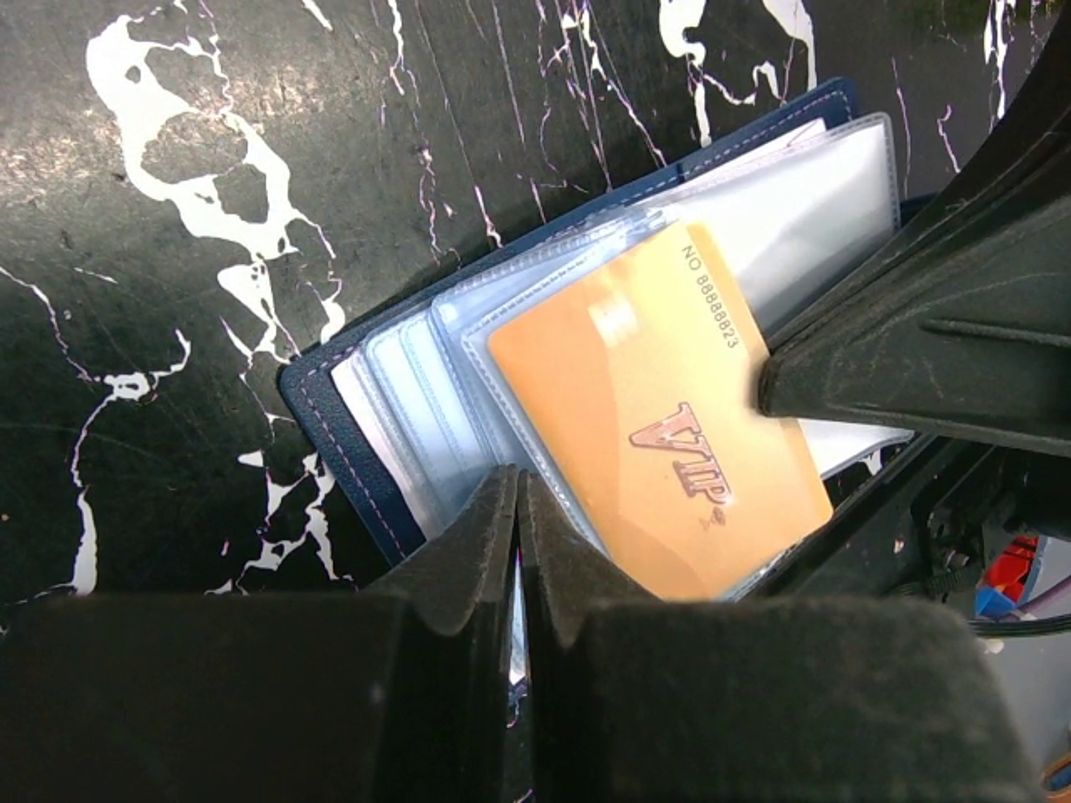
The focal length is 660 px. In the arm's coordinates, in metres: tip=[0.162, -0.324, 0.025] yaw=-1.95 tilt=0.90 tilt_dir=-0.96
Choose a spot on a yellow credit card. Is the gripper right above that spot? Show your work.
Yellow credit card: pixel (633, 367)
Spot straight below the gripper: (485, 474)
Offset right in the picture ≈ 0.021 m
Offset up in the picture ≈ 0.028 m
Picture right, in the arm's axes = (cos(yaw), sin(yaw)) = (cos(-1.95), sin(-1.95)) = (-0.370, -0.929)
Picture up, in the arm's axes = (-sin(yaw), cos(yaw)) = (0.929, -0.370)
Move = offset right × picture right + offset up × picture up = 0.021 × (-0.370, -0.929) + 0.028 × (0.929, -0.370) = (0.018, -0.030) m
Goal = tip + move = (0.162, -0.324) + (0.018, -0.030) = (0.180, -0.354) m
Length of the move = √(0.018² + (-0.030)²) = 0.035 m
Lined up (within 0.02 m)? 0.035 ≥ 0.02, so no
